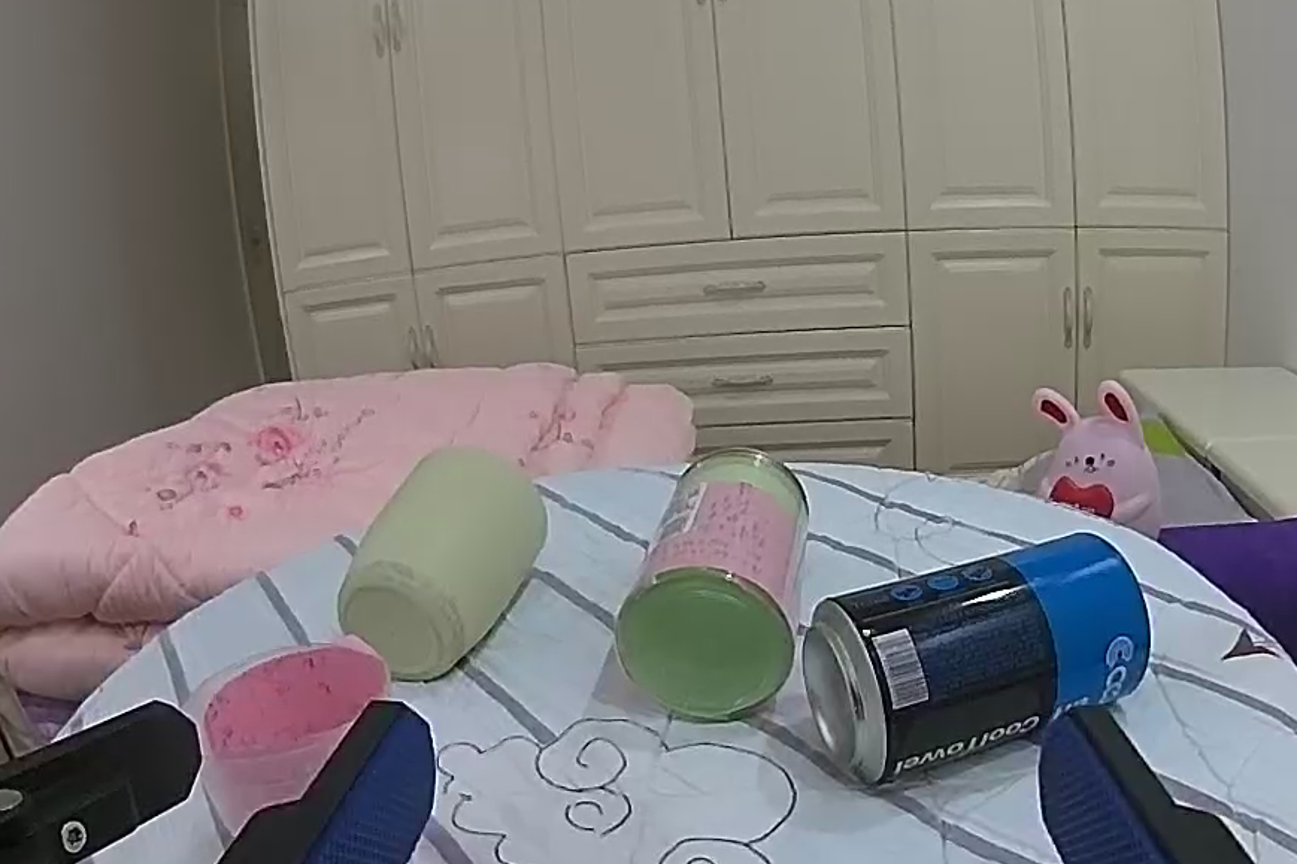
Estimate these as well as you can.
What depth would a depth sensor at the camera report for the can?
0.281 m
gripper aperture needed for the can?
0.063 m
